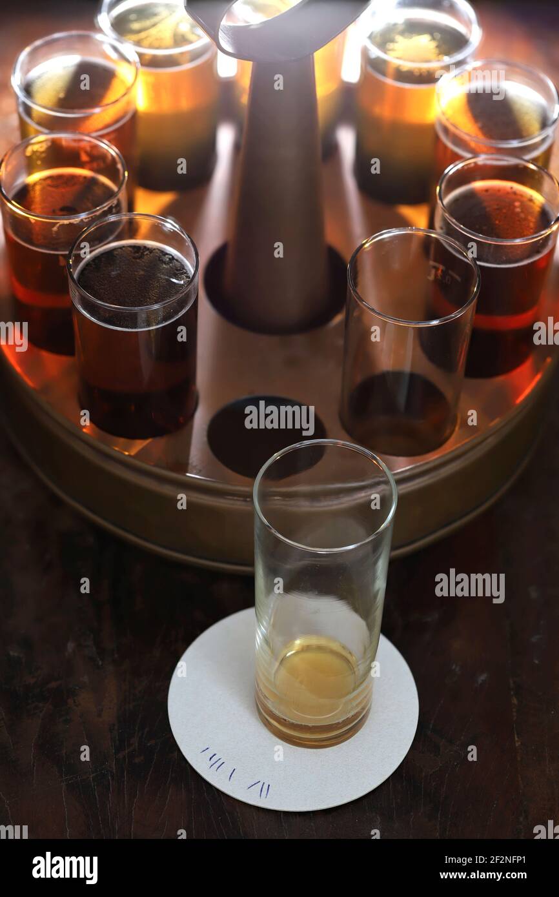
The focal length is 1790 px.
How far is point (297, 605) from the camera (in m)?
0.744
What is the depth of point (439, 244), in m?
0.816
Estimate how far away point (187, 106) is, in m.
0.903
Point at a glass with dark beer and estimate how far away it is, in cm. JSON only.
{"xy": [135, 324], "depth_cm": 77.2}
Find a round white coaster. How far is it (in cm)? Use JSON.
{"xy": [259, 752], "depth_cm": 75.3}
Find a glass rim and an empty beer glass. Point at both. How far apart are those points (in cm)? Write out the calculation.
Glass rim: pixel (322, 444), depth ≈ 73.6 cm
Empty beer glass: pixel (319, 588), depth ≈ 73.6 cm
Difference across the image ≈ 5.9 cm
Depth difference = 73.6 - 73.6 = 0.0 cm
Straight-line distance = sqrt(difference across the image^2 + depth difference^2) = sqrt(5.9^2 + 0.0^2) = 5.9 cm
